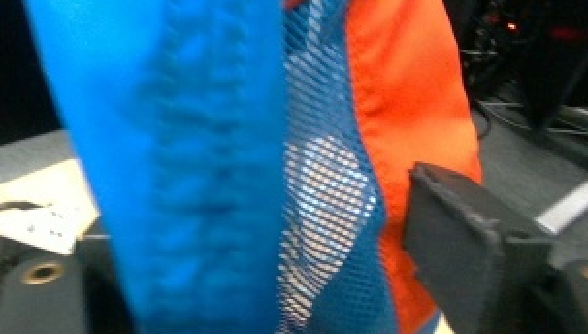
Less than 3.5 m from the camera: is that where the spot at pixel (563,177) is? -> Yes
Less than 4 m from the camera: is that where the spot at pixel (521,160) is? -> Yes
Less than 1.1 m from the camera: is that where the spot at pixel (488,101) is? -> No
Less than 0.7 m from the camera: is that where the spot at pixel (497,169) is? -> No
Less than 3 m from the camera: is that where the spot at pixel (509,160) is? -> Yes
